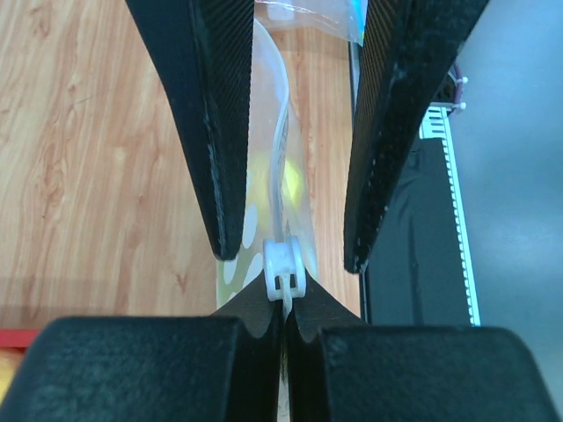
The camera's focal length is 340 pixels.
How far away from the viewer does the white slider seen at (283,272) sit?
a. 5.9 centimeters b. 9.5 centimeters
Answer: b
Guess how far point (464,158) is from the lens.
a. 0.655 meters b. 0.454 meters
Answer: b
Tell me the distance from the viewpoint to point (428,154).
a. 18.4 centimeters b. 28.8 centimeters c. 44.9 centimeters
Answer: c
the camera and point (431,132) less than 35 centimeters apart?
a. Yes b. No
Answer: b
